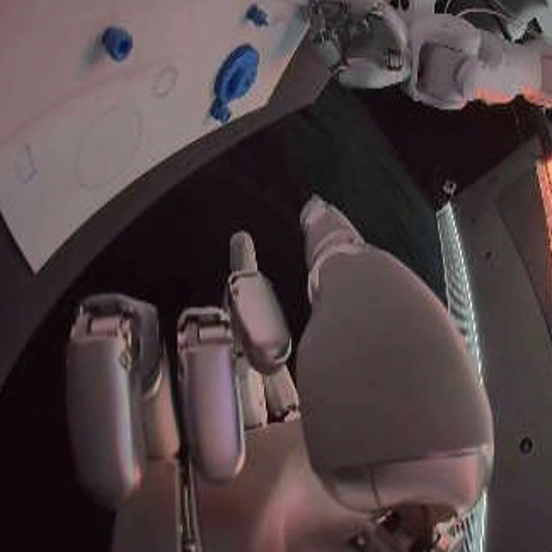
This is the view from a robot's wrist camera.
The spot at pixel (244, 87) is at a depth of 238mm.
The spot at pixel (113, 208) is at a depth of 227mm.
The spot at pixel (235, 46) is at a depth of 197mm.
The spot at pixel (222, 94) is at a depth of 226mm.
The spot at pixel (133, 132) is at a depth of 166mm.
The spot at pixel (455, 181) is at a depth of 1906mm.
